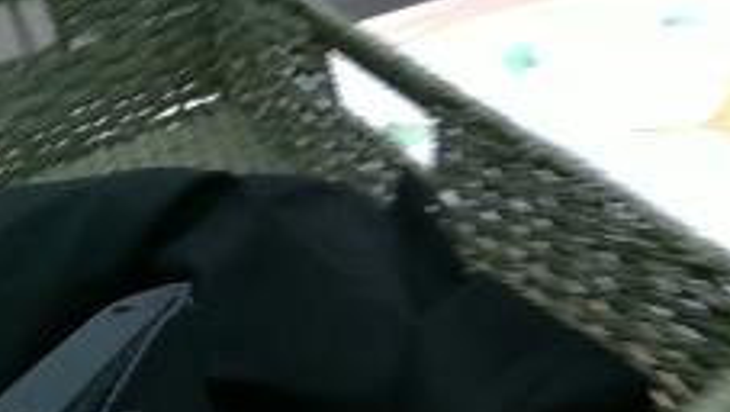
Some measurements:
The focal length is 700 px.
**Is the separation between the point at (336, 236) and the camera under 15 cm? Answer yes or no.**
no

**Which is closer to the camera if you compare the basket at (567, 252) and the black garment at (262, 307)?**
The black garment, it seems.

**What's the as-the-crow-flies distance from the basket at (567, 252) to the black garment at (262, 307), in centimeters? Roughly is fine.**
Best guess: 10 cm.

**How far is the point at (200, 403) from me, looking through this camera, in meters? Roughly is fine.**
Depth: 0.09 m.

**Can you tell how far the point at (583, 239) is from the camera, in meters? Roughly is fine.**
Looks like 0.22 m.

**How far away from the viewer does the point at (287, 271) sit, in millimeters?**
I'd say 187 mm.

